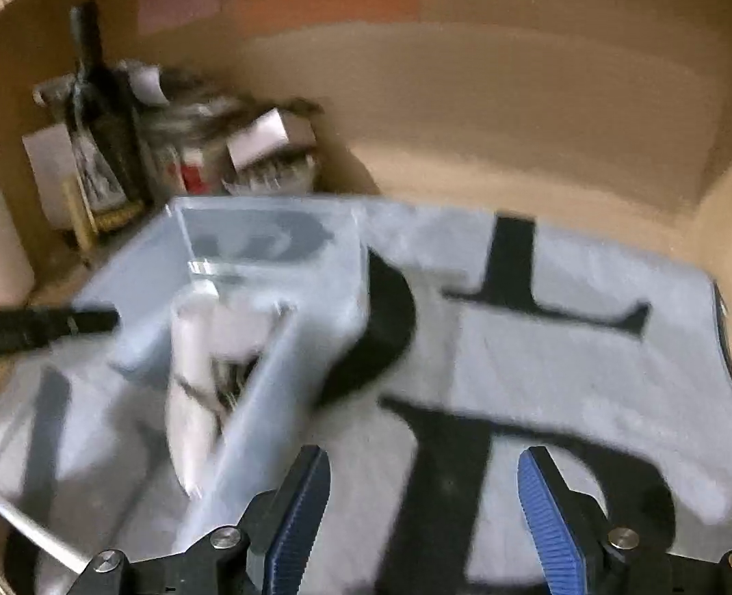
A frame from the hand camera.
The surface at column 128, row 532 is how far from the camera? I need it in centimetres. A rough figure will do.
The z-distance from the camera to the surface at column 128, row 532 is 18 cm.
Please give distance of the surface at column 368, row 457 from the surface at column 538, row 476. I need it in centimetres. A rough figure will do.
The surface at column 368, row 457 and the surface at column 538, row 476 are 14 cm apart.
Estimate how far the surface at column 406, row 514 lies from the surface at column 505, row 264 in the physical scene. I need it in centimetres. A rough figure will do.
The 3D distance between the surface at column 505, row 264 and the surface at column 406, row 514 comes to 23 cm.
Who's closer to the camera, the surface at column 234, row 379 or the surface at column 505, row 264?
Looking at the surface at column 234, row 379 and the surface at column 505, row 264, what sits nearer the lens is the surface at column 234, row 379.
Check: the surface at column 368, row 457 nearer than 10 cm to camera? Answer yes or no.
No
Depth check: which is nearer the camera, the surface at column 406, row 514 or the surface at column 98, row 146?
The surface at column 406, row 514 and the surface at column 98, row 146 differ in depth, and the closer of them is the surface at column 406, row 514.
Please report the distance between the lens and the surface at column 538, row 476. I need it in centimetres. A rough figure will do.
The photo places the surface at column 538, row 476 at a depth of 9 cm.
Can you estimate how far the surface at column 98, row 146 is from the surface at column 234, row 379? I need it in centimetres. A rough figure will do.
The vector from the surface at column 234, row 379 to the surface at column 98, row 146 has a length of 29 cm.
